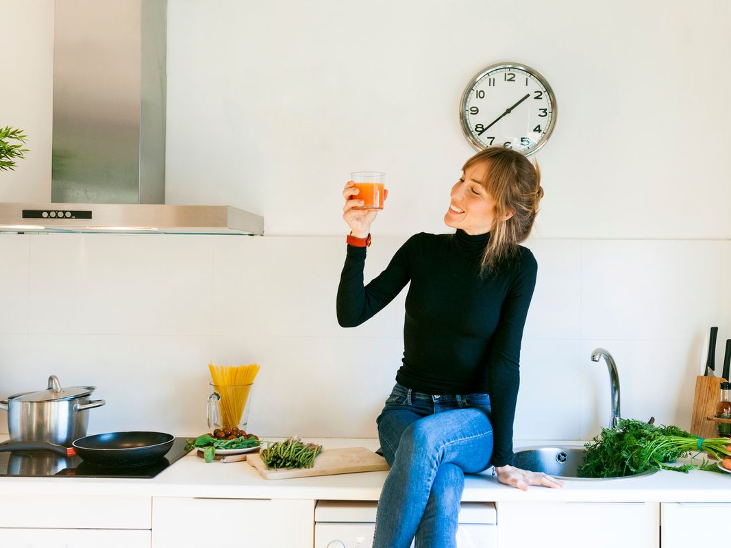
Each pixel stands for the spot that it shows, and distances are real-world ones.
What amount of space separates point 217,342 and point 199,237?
1.32 ft

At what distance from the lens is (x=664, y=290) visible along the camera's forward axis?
7.90 ft

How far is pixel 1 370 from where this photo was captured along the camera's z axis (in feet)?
8.11

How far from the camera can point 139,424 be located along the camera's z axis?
2461 mm

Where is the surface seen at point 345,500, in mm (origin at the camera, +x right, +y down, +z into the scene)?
(-55, 630, 1803)

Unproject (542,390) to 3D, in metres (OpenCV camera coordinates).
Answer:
(0.66, 0.43, 2.41)

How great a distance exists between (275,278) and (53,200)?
0.81m

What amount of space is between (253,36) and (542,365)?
1.66 meters

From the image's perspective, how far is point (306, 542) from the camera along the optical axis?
177 centimetres

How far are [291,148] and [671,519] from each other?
1.76 m

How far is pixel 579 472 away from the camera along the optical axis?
2188mm

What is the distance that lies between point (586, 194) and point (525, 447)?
3.15 feet

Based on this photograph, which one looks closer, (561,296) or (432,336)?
(432,336)

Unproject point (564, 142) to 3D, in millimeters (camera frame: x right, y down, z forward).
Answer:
(749, -497, 2430)

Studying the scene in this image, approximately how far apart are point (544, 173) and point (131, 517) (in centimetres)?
181

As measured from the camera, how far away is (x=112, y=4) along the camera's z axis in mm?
2232

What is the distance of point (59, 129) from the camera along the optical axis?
2.25 meters

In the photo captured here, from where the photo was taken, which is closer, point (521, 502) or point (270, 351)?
point (521, 502)

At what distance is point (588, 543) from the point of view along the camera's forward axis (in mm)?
1774

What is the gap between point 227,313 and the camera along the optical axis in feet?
8.05
